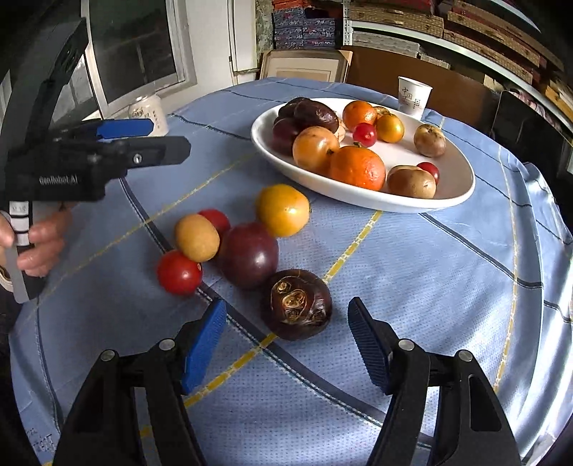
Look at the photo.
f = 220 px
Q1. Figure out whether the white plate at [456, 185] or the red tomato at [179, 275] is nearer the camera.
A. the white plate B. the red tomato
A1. B.

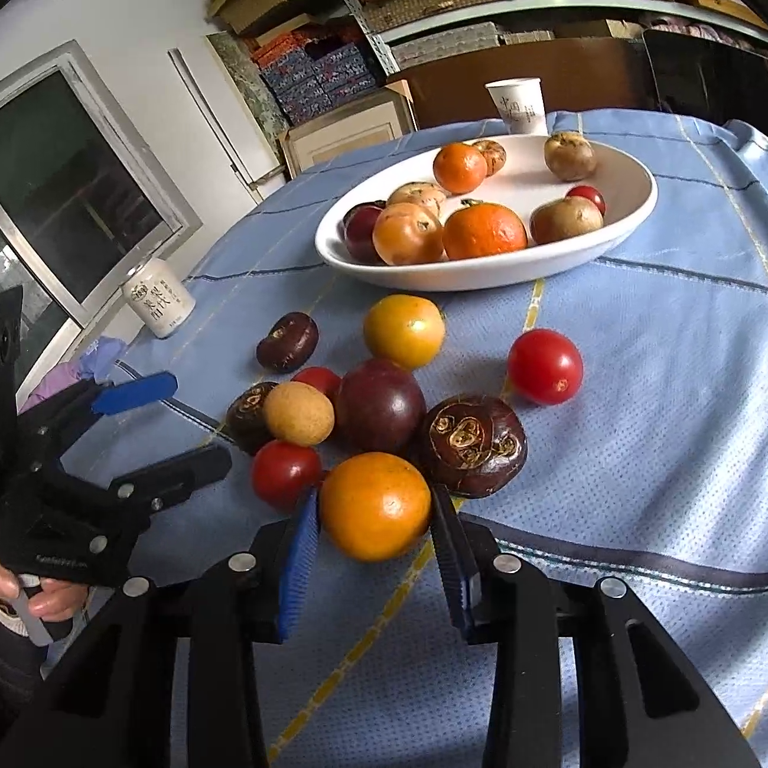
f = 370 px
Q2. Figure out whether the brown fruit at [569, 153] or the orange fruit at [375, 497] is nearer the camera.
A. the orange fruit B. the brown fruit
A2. A.

